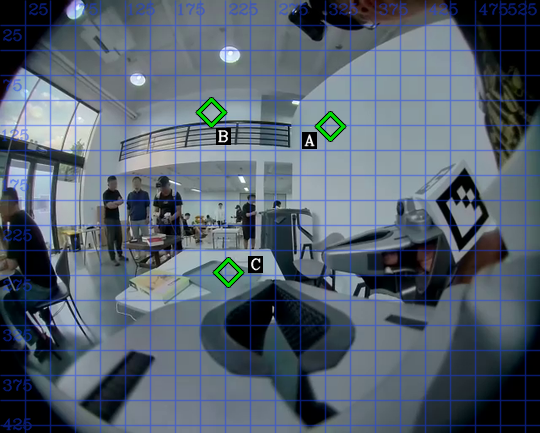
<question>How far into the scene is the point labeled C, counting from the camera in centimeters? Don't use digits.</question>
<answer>forty-nine centimetres</answer>
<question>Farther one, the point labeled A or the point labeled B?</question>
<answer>the point labeled B</answer>
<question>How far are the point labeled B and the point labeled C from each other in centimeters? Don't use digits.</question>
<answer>four hundred seventy-two centimetres</answer>
